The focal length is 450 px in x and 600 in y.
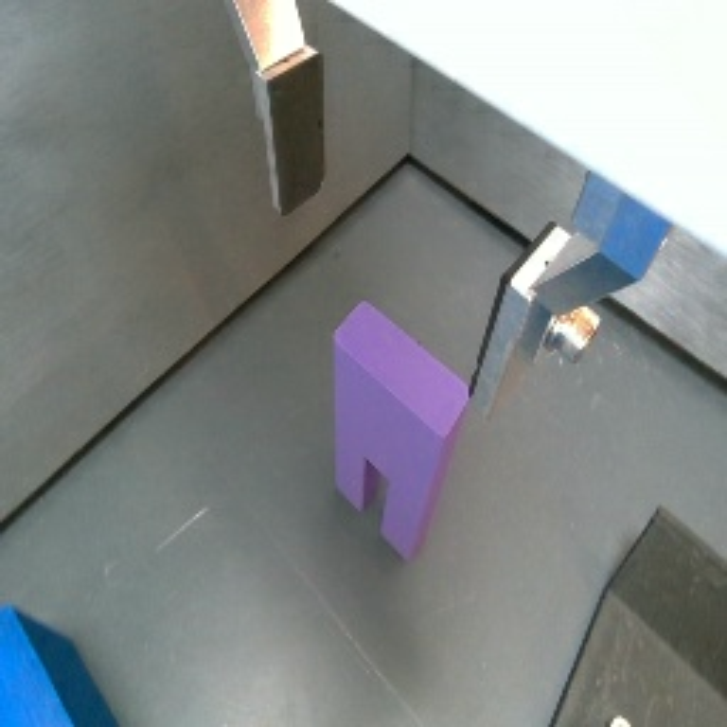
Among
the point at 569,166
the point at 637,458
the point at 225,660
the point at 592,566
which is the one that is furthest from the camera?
the point at 569,166

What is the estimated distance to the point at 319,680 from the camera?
20.8 cm

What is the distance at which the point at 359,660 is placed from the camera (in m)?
0.21

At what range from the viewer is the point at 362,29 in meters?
0.35

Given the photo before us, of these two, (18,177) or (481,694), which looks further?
(18,177)

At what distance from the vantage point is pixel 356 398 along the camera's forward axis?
0.18 metres

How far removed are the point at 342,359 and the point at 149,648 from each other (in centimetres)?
14.4

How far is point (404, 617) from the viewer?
22.2 cm

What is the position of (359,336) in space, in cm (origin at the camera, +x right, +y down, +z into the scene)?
(0.2, -0.9, 17.4)

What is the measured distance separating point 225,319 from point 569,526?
0.23 meters

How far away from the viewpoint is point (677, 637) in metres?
0.21

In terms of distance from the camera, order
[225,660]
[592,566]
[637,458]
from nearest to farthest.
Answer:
[225,660] < [592,566] < [637,458]

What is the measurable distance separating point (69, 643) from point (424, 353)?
0.19 m

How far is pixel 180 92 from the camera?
0.895 feet

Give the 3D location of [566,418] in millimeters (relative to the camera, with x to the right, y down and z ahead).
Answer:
(133, 25, 279)

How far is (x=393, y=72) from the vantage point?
37.0 cm

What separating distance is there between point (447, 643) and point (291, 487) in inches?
4.02

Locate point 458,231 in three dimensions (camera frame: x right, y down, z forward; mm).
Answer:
(83, -81, 354)

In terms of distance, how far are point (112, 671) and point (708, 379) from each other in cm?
37.7

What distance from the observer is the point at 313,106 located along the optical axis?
0.482 feet

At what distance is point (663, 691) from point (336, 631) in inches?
6.05

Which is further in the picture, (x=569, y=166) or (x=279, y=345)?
(x=569, y=166)

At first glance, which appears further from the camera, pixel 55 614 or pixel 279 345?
pixel 279 345
